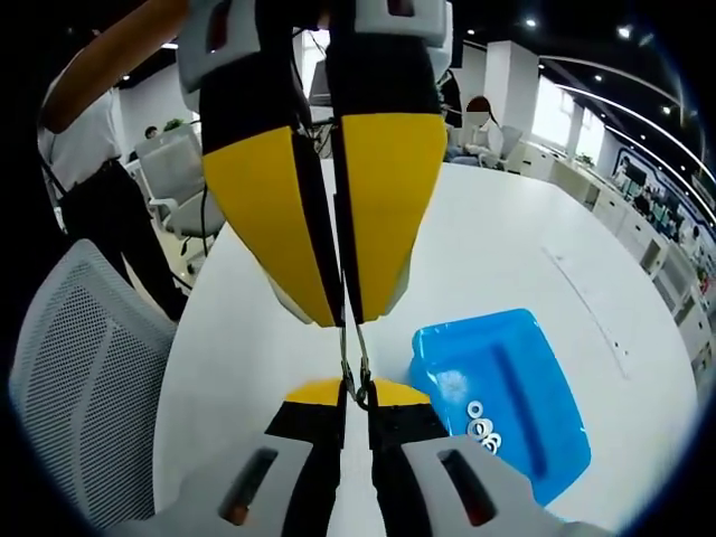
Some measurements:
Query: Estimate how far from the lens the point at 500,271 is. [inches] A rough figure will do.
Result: 12 in
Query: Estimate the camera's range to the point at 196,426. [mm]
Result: 136 mm
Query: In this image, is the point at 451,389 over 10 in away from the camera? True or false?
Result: False
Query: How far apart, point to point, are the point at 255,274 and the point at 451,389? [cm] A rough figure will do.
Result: 25 cm
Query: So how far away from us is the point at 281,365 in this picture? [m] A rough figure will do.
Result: 0.19 m
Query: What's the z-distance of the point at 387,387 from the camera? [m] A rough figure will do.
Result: 0.09 m
